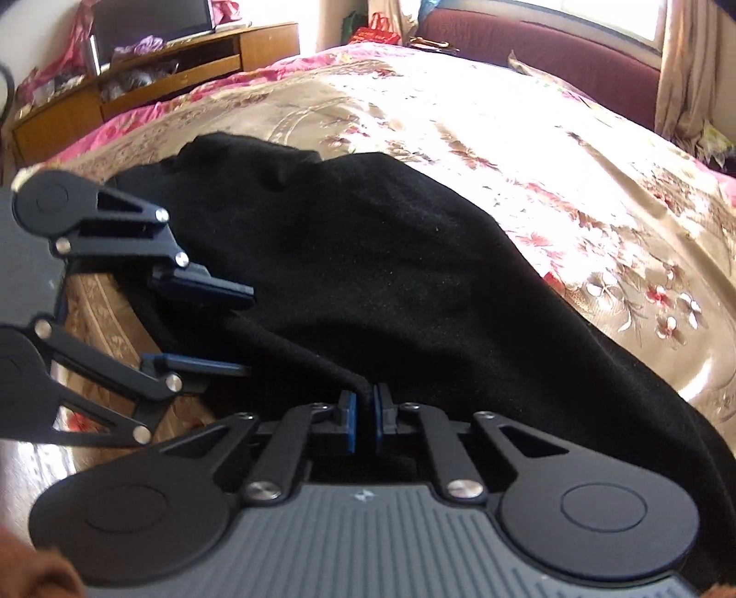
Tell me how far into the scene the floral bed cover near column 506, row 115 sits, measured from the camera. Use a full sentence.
Seen from the camera, the floral bed cover near column 506, row 115 lies at a depth of 545 mm.

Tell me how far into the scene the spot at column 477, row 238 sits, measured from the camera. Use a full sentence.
Seen from the camera, the spot at column 477, row 238 lies at a depth of 209 mm.

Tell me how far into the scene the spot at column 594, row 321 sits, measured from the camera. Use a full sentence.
Seen from the camera, the spot at column 594, row 321 lies at a depth of 234 mm.

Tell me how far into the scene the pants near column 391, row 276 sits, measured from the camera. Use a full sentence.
Seen from the camera, the pants near column 391, row 276 lies at a depth of 201 mm.

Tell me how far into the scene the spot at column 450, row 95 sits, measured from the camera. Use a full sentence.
Seen from the camera, the spot at column 450, row 95 lies at a depth of 605 mm.

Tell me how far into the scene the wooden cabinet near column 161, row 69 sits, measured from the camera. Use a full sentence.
Seen from the camera, the wooden cabinet near column 161, row 69 lies at a depth of 939 mm.

